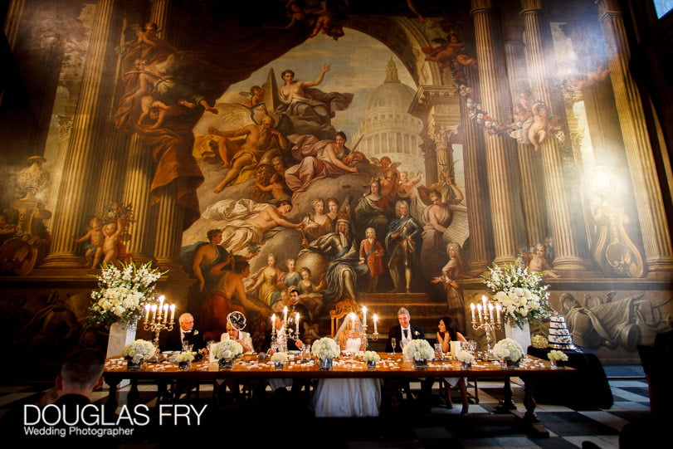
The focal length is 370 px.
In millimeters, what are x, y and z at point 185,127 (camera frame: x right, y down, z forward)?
(-4162, -2676, 10281)

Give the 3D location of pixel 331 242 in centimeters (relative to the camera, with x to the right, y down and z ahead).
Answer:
(-13, 48, 987)

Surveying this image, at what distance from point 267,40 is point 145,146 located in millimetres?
4679

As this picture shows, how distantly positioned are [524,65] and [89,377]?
479 inches

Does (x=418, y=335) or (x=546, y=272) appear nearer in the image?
(x=418, y=335)

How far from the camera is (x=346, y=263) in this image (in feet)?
31.9

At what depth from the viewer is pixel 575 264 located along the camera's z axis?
30.6 feet

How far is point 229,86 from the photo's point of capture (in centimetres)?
1073

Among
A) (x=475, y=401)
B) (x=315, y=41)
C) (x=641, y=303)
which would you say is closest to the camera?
(x=475, y=401)

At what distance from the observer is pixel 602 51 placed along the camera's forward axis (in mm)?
10594

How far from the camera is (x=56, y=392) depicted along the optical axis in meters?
2.73

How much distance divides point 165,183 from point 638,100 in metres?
12.8

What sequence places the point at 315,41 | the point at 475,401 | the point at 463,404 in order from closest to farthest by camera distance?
the point at 463,404 → the point at 475,401 → the point at 315,41

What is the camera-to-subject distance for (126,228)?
9.35 meters

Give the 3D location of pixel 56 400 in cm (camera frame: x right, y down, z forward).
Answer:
(-199, 125, 265)

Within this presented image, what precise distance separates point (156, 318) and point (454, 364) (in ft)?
20.9

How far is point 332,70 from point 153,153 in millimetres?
5559

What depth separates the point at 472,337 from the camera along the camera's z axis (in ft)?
30.4

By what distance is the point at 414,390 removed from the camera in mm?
7586

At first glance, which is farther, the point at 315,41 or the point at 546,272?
the point at 315,41

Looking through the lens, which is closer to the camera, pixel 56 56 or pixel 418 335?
pixel 418 335

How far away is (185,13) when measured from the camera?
10.8m

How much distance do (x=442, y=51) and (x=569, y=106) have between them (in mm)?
3896
